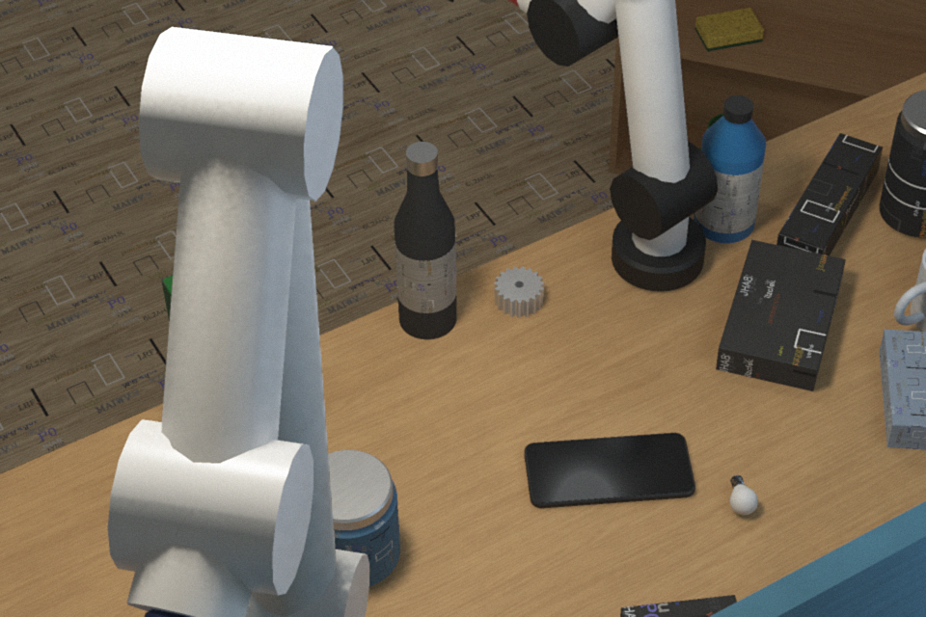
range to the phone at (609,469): 1.79 m.
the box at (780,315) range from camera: 1.89 m.
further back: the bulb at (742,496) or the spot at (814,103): The spot at (814,103).
